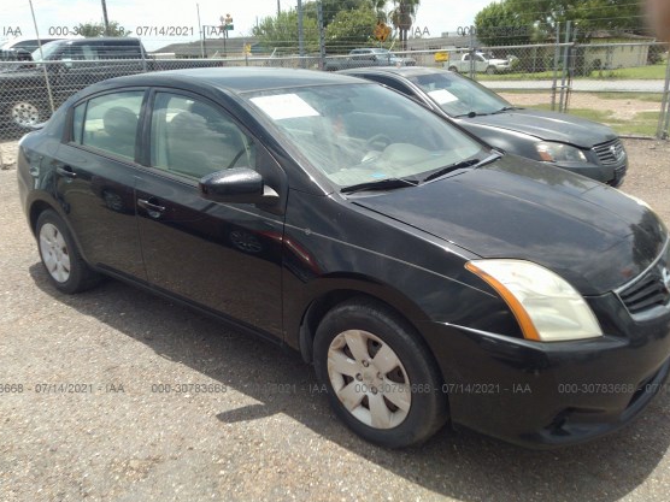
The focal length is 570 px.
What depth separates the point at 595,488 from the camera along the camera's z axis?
2.29 meters

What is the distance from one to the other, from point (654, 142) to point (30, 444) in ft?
32.6

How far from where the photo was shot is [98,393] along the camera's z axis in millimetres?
3097

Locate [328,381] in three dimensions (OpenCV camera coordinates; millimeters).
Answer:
(-30, 609, 2689)

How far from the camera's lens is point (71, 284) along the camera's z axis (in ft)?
13.9

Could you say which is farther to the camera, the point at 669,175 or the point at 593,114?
the point at 593,114

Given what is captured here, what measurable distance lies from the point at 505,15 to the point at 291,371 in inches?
1421

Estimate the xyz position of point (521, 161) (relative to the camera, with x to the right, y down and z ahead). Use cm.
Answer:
(113, -54, 343)

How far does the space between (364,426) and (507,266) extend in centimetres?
99

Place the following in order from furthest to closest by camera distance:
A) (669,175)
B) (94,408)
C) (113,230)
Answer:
(669,175)
(113,230)
(94,408)

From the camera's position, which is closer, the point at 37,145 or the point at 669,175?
the point at 37,145

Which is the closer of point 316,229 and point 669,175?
point 316,229

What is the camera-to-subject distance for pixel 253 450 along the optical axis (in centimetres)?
258

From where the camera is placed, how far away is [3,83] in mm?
10679

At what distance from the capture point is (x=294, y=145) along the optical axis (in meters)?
2.84

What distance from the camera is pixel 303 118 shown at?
10.1 feet

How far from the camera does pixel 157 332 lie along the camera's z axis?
146 inches

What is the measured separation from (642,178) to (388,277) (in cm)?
626

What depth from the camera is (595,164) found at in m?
5.78

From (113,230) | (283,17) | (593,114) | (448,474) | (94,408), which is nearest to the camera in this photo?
(448,474)

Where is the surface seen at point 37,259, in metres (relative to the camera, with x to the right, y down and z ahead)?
(-2.65, 0.07, 5.17)

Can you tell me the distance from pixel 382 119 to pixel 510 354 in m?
1.79

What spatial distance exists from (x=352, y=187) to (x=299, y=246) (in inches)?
15.0
